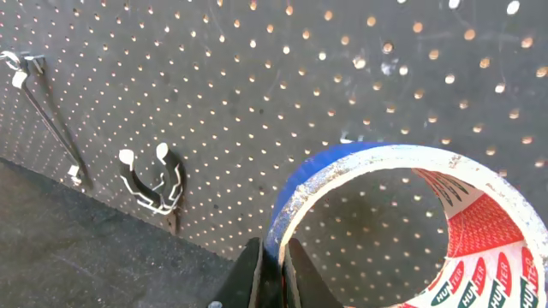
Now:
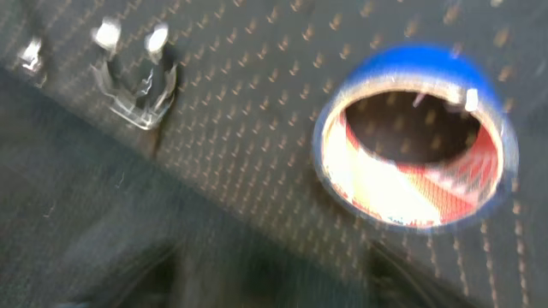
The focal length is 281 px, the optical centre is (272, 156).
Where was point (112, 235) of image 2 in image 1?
[154, 306]
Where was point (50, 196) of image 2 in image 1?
[102, 282]
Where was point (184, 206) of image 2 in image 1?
[209, 269]
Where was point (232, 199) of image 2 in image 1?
hidden
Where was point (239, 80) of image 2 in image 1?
[226, 165]
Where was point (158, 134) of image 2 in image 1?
[178, 213]
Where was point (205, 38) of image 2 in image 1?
[194, 141]
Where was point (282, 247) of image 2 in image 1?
hidden
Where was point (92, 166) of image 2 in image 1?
[130, 250]
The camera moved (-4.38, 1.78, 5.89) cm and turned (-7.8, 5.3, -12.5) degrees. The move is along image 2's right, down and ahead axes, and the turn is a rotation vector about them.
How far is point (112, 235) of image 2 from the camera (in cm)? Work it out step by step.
Same point in image 1: (154, 306)
Lens distortion: small
Without the rotation = (154, 306) rotated by (7.8, -5.3, 12.5) degrees = (104, 235)
Parallax in x = 104 - 112 = -8 px, too small to triangulate
Estimated depth ≈ 28.3 cm
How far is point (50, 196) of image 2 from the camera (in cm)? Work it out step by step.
Same point in image 1: (102, 282)
Lens distortion: small
Without the rotation = (102, 282) rotated by (7.8, -5.3, 12.5) degrees = (52, 203)
Parallax in y = 203 - 196 = 7 px, too small to triangulate
Estimated depth ≈ 29.4 cm
